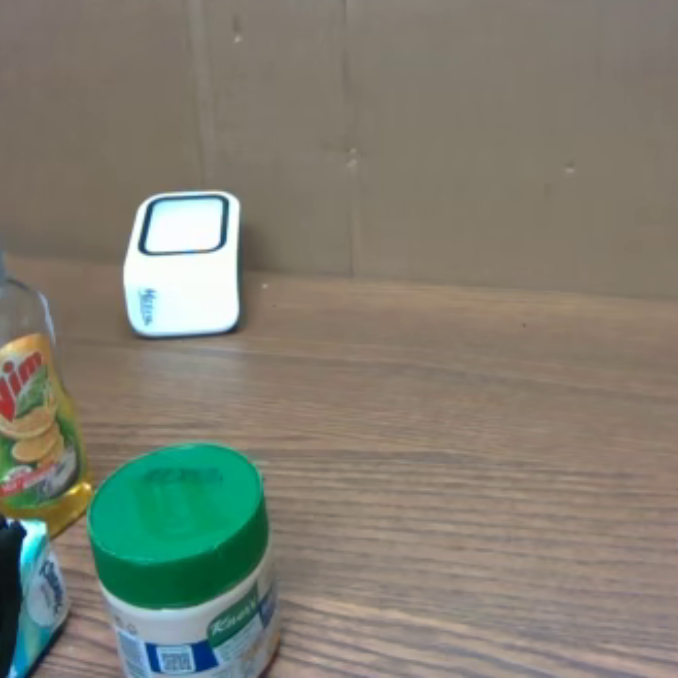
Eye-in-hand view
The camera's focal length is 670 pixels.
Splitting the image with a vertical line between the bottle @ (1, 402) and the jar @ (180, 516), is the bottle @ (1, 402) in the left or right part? left
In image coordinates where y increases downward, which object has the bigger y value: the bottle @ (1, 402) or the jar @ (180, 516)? the jar
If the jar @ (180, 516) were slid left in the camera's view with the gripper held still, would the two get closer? no
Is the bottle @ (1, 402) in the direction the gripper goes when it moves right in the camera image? no
